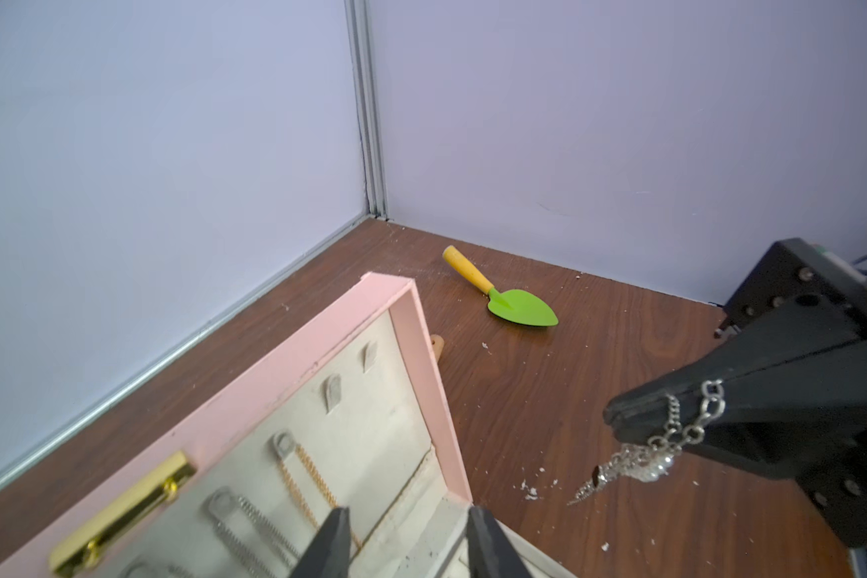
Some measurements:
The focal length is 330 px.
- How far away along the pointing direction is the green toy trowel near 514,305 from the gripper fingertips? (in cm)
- It's 38 centimeters.
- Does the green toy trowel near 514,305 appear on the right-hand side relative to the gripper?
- yes
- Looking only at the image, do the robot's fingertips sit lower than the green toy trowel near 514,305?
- Yes.
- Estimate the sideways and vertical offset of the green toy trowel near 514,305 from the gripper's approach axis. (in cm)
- Shift 16 centimeters right and 11 centimeters down.
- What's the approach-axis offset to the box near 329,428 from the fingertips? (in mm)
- 53 millimeters more.
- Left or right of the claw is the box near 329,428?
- Easy: left.
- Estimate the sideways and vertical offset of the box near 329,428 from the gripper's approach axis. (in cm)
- You'd move 3 centimeters left and 2 centimeters down.
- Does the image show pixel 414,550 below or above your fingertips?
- Pixel 414,550 appears below the fingertips in the image.
